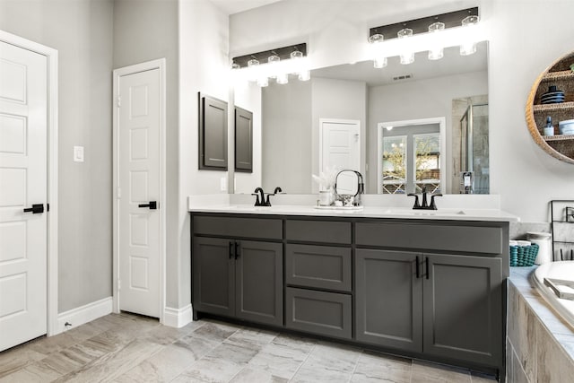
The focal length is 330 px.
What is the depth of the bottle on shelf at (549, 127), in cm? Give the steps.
Edges: (548, 115), (549, 136)
Physical size ≈ 13.5 cm
Apparent size = √((549 - 548)² + (136 - 115)²) = 21 px
Distance from the camera = focal length · physical size / apparent size = 330 · 13.5 / 21 = 212.1 cm
